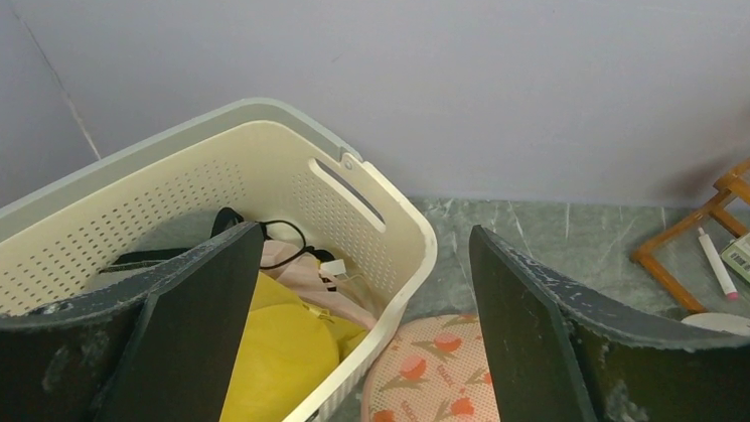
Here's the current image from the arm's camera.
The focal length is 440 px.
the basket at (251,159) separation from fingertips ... 36 centimeters
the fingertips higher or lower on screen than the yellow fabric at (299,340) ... Higher
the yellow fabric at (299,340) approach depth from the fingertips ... 5 centimeters
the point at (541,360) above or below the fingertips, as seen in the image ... Below
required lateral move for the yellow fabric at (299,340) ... Left
